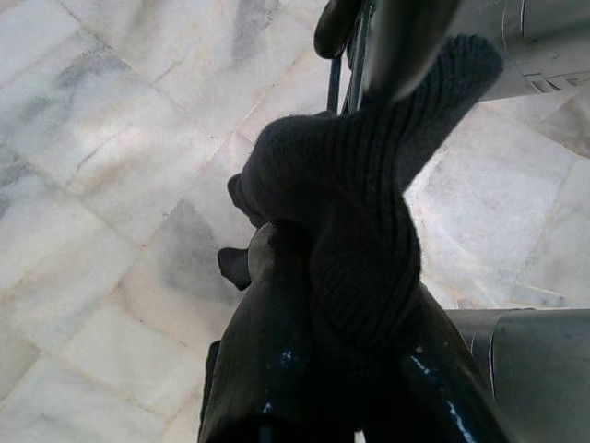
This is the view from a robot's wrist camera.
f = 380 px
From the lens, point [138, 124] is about 30 inches away.
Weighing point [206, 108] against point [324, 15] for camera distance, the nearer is point [324, 15].
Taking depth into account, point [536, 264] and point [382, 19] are 35 inches apart.
